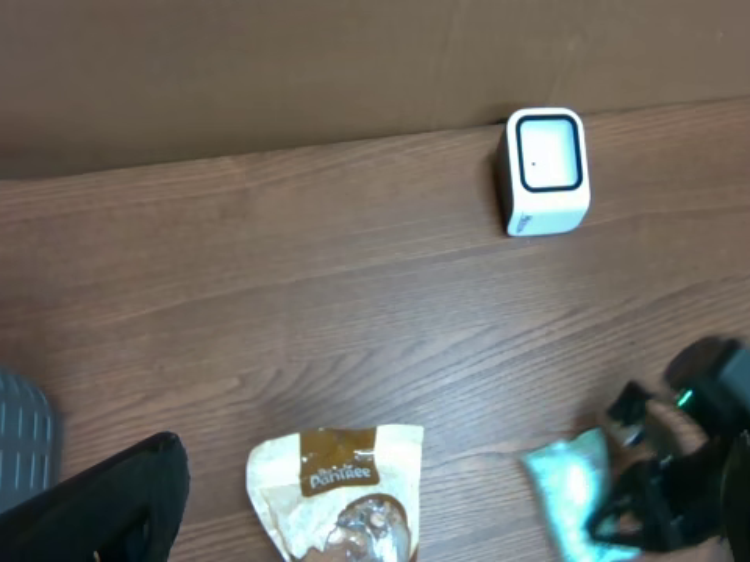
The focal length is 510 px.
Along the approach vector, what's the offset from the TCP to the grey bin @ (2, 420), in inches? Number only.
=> 8.2
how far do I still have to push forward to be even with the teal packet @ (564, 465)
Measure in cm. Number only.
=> 29.4
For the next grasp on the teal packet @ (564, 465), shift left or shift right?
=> right
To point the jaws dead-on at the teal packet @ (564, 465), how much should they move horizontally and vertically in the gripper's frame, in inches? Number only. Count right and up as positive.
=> [4.4, -12.1]
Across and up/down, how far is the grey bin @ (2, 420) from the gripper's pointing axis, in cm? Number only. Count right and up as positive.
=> [-32.1, -17.5]
